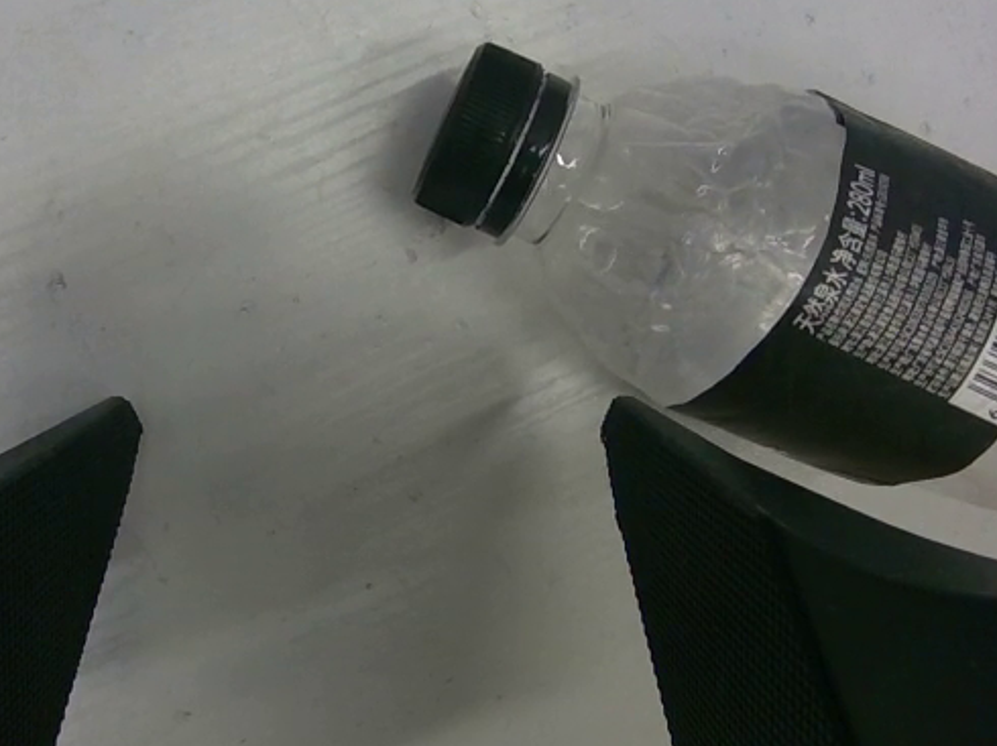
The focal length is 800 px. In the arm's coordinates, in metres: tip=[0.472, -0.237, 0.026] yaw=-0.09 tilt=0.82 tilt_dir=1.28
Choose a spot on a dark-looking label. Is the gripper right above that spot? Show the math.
Dark-looking label: at (900, 364)
Where the gripper would land: (348, 438)
Offset right in the picture: about 0.077 m
Offset up in the picture: about 0.020 m
Picture right, in the arm's axes = (cos(yaw), sin(yaw)) = (cos(-0.09), sin(-0.09)) = (0.996, -0.090)
Picture up, in the arm's axes = (-sin(yaw), cos(yaw)) = (0.090, 0.996)
Move = offset right * picture right + offset up * picture up = 0.077 * (0.996, -0.090) + 0.020 * (0.090, 0.996) = (0.078, 0.013) m
Goal = tip + move = (0.472, -0.237) + (0.078, 0.013) = (0.550, -0.224) m
Length of the move = sqrt(0.078^2 + 0.013^2) = 0.079 m
Lined up (within 0.02 m)? 0.079 >= 0.02, so no
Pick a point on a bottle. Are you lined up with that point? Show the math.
Bottle: at (790, 269)
Where the gripper would land: (348, 438)
Offset right in the picture: about 0.061 m
Offset up in the picture: about 0.035 m
Picture right, in the arm's axes = (cos(yaw), sin(yaw)) = (cos(-0.09), sin(-0.09)) = (0.996, -0.090)
Picture up, in the arm's axes = (-sin(yaw), cos(yaw)) = (0.090, 0.996)
Move = offset right * picture right + offset up * picture up = 0.061 * (0.996, -0.090) + 0.035 * (0.090, 0.996) = (0.064, 0.029) m
Goal = tip + move = (0.472, -0.237) + (0.064, 0.029) = (0.536, -0.208) m
Length of the move = sqrt(0.064^2 + 0.029^2) = 0.070 m
Lined up (within 0.02 m)? 0.070 >= 0.02, so no
